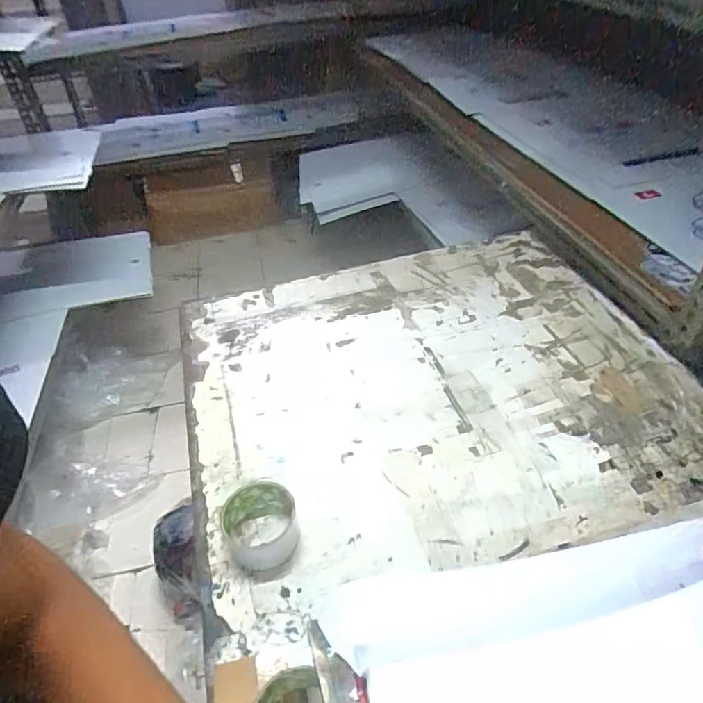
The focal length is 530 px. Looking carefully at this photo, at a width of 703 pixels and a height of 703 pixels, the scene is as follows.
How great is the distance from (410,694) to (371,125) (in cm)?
195.0

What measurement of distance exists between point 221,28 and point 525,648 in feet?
7.220

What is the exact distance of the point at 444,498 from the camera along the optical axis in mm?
638

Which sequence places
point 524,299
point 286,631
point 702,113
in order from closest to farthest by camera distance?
point 286,631 < point 524,299 < point 702,113

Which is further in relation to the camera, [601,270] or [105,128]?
[105,128]

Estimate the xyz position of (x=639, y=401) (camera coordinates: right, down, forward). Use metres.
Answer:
(0.389, 0.068, 0.719)

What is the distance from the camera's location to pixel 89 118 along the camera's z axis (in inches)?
95.64

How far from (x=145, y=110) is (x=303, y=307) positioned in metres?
1.919

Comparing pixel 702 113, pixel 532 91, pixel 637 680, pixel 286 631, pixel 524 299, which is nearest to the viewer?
pixel 637 680

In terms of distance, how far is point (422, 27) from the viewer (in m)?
1.633

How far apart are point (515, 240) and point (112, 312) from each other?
1.572m

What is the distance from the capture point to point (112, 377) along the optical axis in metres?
1.793

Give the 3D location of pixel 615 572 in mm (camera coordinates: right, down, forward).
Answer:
(243, 204, 490)

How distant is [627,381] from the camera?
0.750 metres

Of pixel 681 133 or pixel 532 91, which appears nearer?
pixel 681 133

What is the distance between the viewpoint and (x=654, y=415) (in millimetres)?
700

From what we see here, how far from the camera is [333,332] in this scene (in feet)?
2.882

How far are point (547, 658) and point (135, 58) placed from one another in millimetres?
2280

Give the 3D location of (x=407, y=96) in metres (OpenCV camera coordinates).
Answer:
(0.176, -0.804, 1.676)

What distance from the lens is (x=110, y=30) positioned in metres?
1.737

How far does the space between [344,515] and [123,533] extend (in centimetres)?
112.6

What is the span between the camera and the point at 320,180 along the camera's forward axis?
213.4 cm

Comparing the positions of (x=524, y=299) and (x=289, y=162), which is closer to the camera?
(x=524, y=299)
